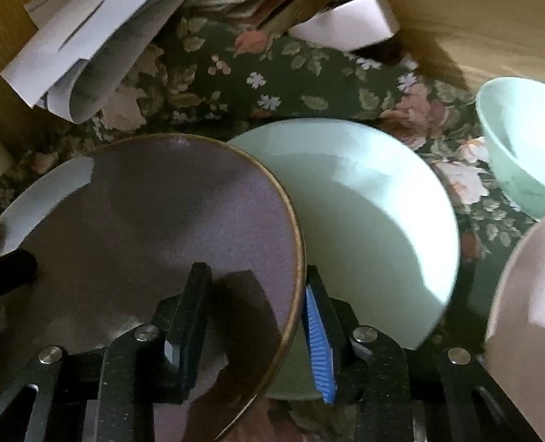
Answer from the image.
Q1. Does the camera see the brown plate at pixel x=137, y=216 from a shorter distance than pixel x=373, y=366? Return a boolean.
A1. false

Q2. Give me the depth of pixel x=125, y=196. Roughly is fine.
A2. about 171 mm

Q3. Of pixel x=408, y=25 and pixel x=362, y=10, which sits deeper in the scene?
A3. pixel x=408, y=25

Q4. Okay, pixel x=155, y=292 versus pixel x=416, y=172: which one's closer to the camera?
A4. pixel x=155, y=292

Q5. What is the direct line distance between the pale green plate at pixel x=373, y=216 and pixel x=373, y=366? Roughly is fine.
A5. about 135 mm

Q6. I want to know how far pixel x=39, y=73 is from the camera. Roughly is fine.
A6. about 156 mm

